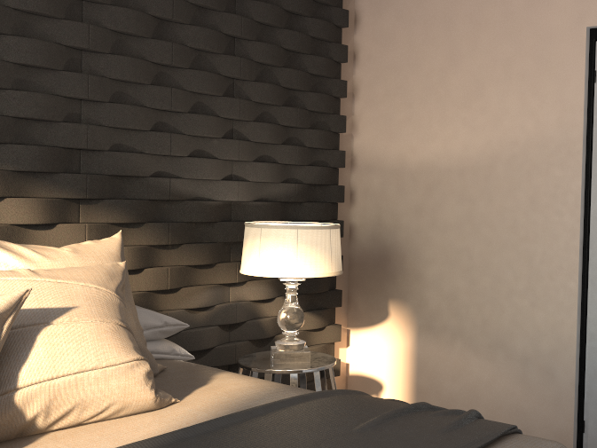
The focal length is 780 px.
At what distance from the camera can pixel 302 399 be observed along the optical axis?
2.31m

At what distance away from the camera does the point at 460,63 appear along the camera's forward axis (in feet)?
13.5

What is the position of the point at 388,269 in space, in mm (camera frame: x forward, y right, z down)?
(4475, 513, 261)

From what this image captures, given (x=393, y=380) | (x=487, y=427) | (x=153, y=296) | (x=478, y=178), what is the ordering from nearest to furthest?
(x=487, y=427) → (x=153, y=296) → (x=478, y=178) → (x=393, y=380)

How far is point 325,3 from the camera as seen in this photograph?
433 cm

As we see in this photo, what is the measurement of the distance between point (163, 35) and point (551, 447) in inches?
97.3

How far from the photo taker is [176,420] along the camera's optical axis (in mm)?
2208

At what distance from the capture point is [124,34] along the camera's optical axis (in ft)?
11.4

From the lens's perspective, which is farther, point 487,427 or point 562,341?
point 562,341

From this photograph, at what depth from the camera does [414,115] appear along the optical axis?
433 centimetres

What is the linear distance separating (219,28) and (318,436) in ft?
7.78

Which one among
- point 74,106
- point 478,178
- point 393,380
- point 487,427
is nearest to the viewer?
point 487,427

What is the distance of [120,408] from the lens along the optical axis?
2207 millimetres

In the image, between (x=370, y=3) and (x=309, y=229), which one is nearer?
(x=309, y=229)

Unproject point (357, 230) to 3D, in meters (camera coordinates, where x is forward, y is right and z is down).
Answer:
(4.63, 0.35, 0.04)

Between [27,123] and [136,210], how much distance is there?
1.84 feet

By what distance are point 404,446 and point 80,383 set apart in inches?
33.1

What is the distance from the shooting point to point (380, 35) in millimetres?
4497

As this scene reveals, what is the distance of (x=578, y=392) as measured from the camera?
146 inches

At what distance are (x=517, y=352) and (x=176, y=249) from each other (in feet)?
5.77

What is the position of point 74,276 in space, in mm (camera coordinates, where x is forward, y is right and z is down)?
(2343, -618, 147)

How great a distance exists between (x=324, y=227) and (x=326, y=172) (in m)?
0.94

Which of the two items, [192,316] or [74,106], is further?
[192,316]
